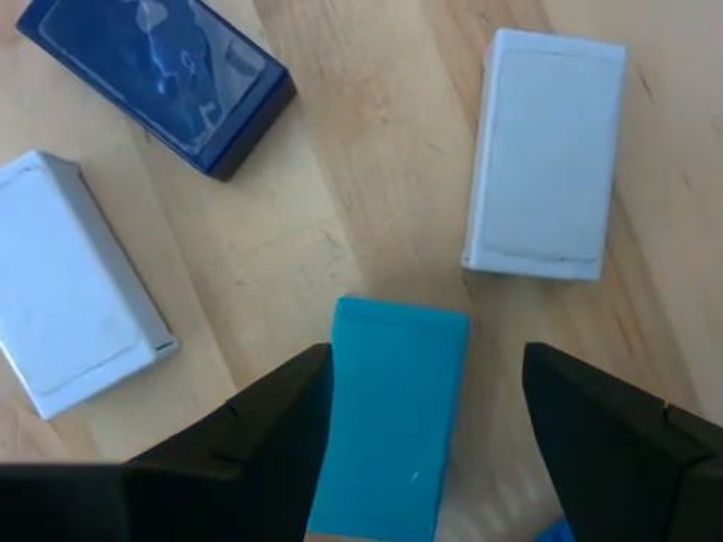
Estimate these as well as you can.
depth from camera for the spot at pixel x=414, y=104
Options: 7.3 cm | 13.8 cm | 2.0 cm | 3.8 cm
13.8 cm
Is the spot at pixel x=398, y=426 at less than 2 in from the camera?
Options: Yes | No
No
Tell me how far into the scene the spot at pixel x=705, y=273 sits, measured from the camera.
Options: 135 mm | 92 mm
135 mm
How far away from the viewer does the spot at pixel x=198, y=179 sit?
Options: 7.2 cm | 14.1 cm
14.1 cm
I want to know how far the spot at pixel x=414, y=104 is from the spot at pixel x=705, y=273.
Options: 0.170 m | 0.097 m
0.097 m
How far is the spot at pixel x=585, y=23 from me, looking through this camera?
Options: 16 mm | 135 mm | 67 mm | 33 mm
135 mm
